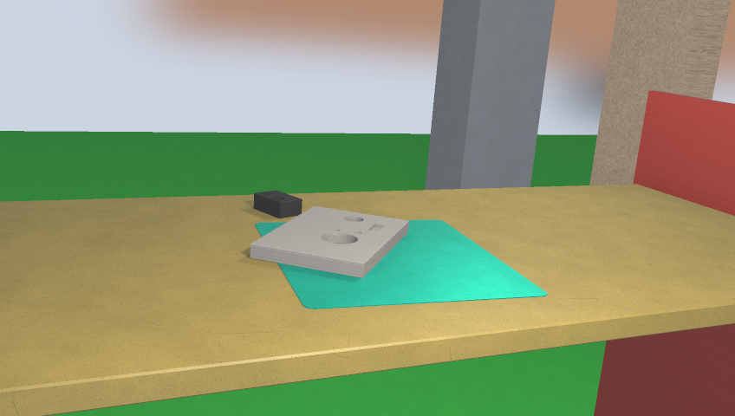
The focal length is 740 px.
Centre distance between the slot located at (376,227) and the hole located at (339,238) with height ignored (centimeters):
8 cm
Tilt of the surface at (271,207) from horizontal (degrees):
90°
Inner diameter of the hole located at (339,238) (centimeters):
5 cm
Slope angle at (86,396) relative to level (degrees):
90°
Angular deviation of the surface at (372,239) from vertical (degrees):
90°
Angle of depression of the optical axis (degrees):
15°
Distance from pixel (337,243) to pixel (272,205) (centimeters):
21 cm
